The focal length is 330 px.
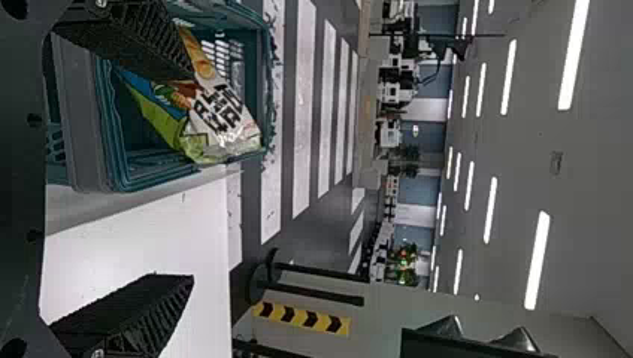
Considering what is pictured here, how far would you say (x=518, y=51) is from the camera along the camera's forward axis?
525.2 centimetres

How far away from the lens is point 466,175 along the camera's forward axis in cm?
875.6

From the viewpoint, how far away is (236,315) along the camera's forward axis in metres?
2.405

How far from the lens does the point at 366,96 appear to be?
7.070 metres

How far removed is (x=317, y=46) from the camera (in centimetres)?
367.9

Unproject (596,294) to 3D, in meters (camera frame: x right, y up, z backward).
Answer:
(2.291, -0.962, -2.630)

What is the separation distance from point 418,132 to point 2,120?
1478.7 centimetres

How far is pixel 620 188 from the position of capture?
2.470 m

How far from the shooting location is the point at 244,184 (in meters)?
2.343

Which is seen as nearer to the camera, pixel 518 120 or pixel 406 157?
pixel 518 120

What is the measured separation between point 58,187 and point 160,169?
0.516ft

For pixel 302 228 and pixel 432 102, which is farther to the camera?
pixel 432 102

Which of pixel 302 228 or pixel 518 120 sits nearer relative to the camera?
pixel 302 228

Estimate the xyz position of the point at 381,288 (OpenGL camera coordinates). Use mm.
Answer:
(604, -1038, -3014)

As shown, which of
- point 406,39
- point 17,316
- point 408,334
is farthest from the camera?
point 406,39

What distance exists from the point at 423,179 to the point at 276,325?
1253.9 cm

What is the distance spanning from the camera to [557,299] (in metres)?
3.227

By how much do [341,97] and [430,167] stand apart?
32.906ft

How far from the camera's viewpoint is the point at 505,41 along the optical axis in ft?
20.001

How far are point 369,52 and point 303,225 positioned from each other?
4149mm

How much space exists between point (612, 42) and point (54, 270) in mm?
3915

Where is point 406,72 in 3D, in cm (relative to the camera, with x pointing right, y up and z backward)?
(259.5, 303.7, -930.0)

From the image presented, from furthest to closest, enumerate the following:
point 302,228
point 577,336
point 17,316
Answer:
point 302,228 → point 577,336 → point 17,316
